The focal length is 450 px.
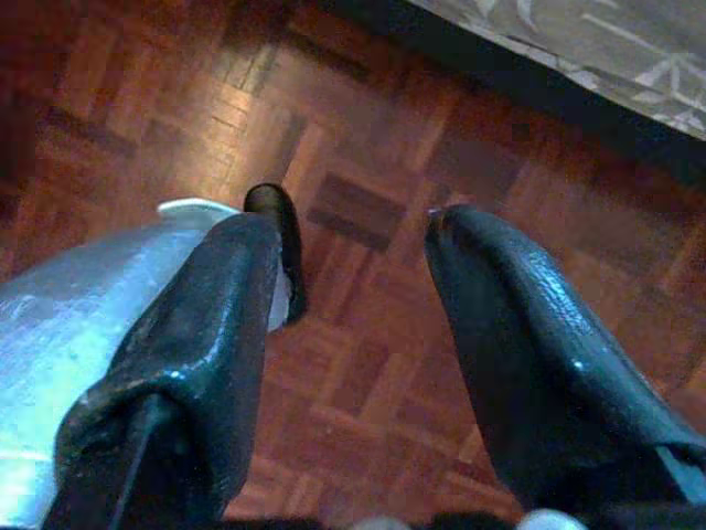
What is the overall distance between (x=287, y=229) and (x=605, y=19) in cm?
44.4

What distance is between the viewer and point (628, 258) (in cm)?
70.1

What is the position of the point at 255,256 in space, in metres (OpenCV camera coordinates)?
(-0.016, -0.001, 0.076)

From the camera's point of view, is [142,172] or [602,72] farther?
[142,172]

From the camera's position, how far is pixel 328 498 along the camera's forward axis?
2.559 feet

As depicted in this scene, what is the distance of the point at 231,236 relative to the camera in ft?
0.254

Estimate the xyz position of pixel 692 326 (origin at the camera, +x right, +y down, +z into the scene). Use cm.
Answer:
(56.3, 9.9, 72.9)

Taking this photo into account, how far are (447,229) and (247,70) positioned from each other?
61.7cm

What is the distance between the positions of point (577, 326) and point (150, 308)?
5.9 centimetres

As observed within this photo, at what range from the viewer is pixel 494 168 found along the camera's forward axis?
2.176ft

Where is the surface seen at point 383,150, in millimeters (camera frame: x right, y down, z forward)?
(47, -168, 651)

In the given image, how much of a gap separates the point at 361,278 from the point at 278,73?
32.3 centimetres

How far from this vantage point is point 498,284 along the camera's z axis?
0.069m

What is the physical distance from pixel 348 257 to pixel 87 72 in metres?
0.453

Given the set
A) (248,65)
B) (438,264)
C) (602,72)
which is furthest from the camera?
(248,65)

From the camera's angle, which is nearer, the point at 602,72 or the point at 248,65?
the point at 602,72

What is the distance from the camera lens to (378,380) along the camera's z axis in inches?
28.84

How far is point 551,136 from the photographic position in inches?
25.80

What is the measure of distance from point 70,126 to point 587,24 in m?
0.655

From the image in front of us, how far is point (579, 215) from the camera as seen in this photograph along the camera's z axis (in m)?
0.684

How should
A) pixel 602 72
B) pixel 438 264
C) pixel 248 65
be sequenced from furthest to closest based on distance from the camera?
pixel 248 65 → pixel 602 72 → pixel 438 264

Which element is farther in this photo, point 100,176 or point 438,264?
point 100,176

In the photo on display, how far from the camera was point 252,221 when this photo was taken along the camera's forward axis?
8.6 cm
